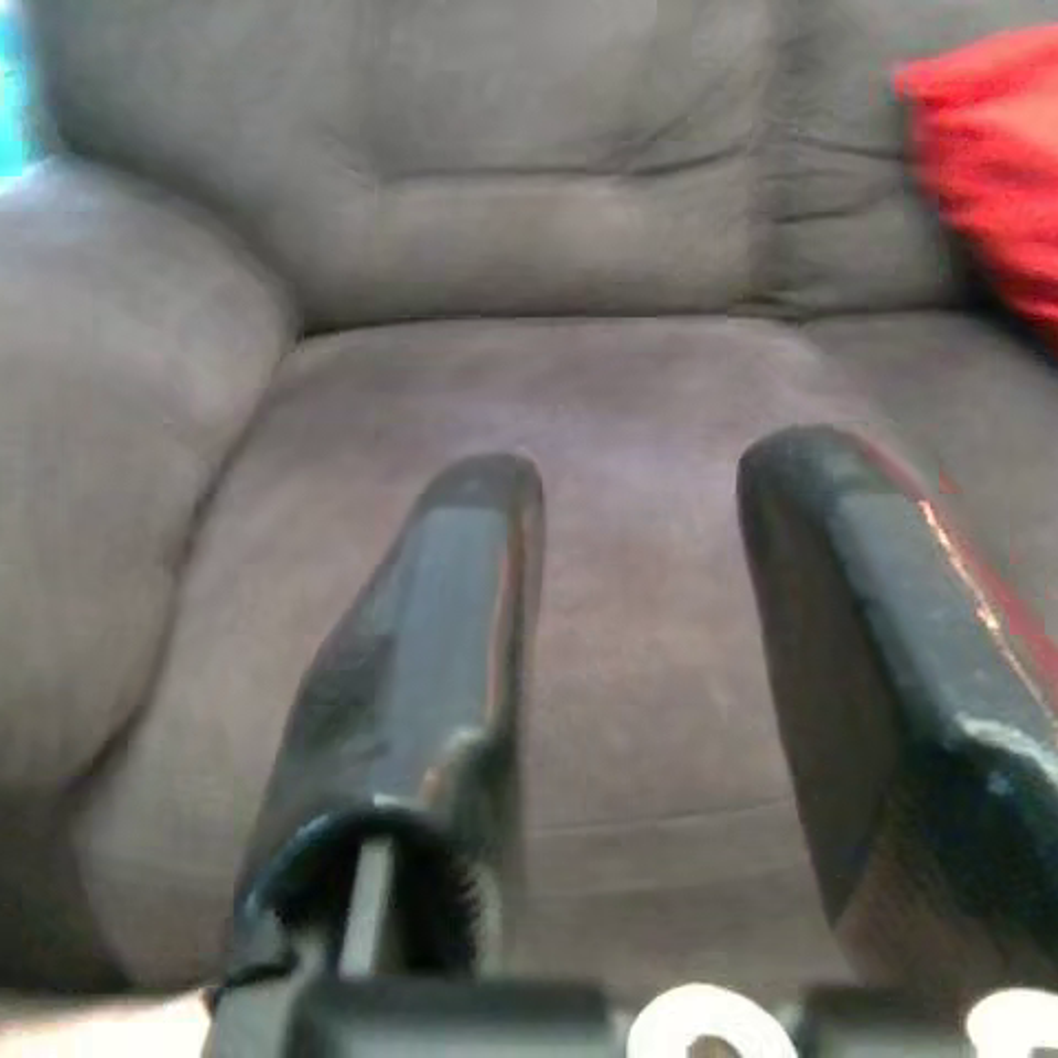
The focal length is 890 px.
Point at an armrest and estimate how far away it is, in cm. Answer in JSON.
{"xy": [38, 384], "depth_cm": 46.7}
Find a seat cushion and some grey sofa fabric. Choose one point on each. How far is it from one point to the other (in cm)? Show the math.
Seat cushion: pixel (671, 869), depth ≈ 45.5 cm
Grey sofa fabric: pixel (419, 155), depth ≈ 78.2 cm
Gap across the image ≈ 52.3 cm
Depth gap = 78.2 − 45.5 = 32.7 cm
Total distance = √(gap across the image² + depth gap²) = √(52.3² + 32.7²) = 61.7 cm
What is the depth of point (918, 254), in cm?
83.3
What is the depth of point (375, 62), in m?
0.76
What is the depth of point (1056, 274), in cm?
66.1
